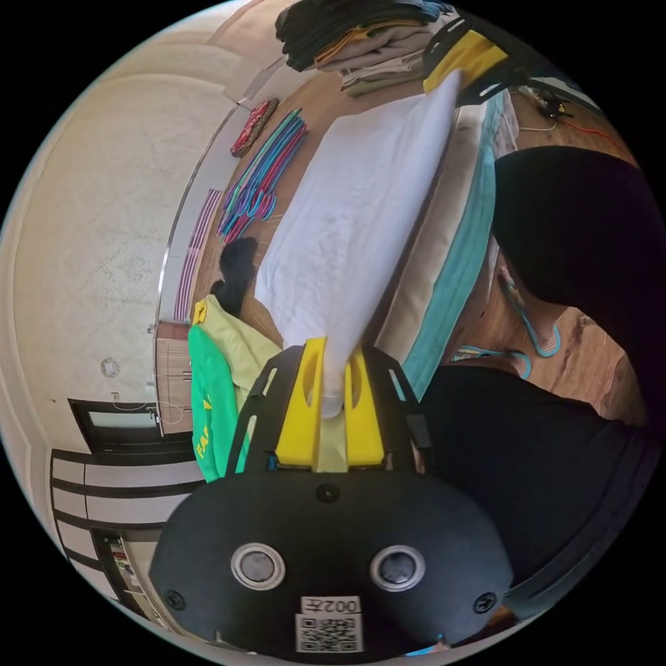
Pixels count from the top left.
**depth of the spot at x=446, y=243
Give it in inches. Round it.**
5 in.

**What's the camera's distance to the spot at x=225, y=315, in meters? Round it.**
0.43 m.

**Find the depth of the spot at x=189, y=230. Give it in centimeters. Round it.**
138 cm.

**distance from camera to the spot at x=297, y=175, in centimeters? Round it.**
36 cm.

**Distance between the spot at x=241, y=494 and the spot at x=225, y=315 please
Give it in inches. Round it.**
18 in.

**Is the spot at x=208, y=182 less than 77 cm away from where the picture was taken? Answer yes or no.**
No.

